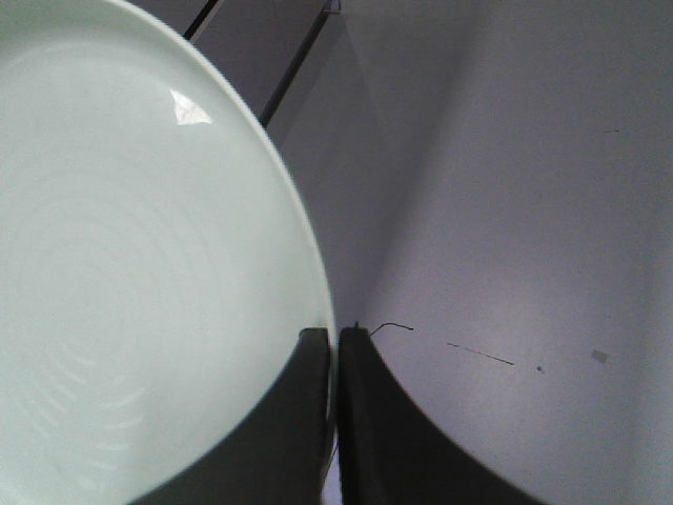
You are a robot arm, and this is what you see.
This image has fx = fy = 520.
Query: I need the depth offset of the point at [390, 230] relative to the point at [509, 318], please. (in meters) Roughly is fine. Just the number.
Result: 0.18
Query: What depth would a depth sensor at the camera report for the pale mint-green plate seen at [137, 263]? (in meters) Roughly is fine. Just the number.
Result: 0.16
Query: Ranking the point at [150, 222] and the point at [603, 410] by distance from the camera, which comes out farther?
Result: point at [603, 410]
Query: How far away from the viewer does the point at [57, 100] sit? (in meters) Roughly is fine. Just the number.
Result: 0.17
